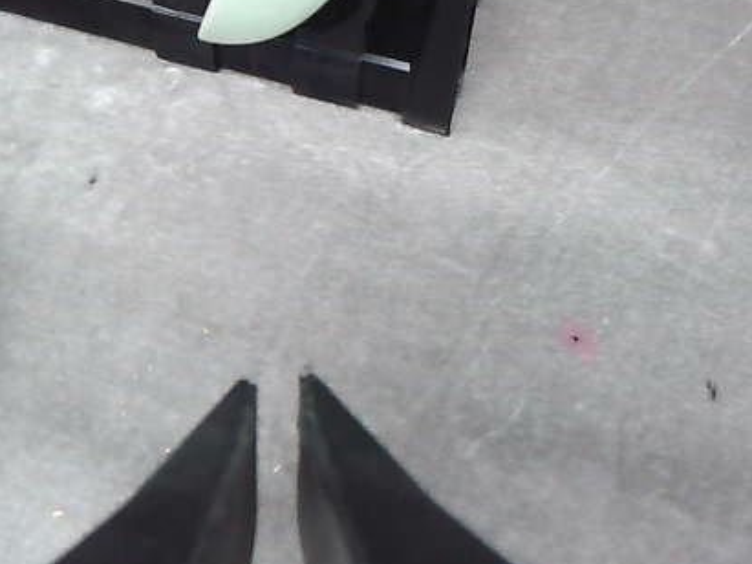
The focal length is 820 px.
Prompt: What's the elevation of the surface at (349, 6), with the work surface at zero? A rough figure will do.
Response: 41 mm

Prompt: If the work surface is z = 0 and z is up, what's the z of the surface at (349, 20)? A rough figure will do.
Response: 35 mm

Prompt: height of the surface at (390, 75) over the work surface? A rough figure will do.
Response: 17 mm

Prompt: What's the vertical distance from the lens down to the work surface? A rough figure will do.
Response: 234 mm

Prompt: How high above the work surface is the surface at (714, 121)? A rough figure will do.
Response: 0 mm

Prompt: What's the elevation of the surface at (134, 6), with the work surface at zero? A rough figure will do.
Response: 21 mm

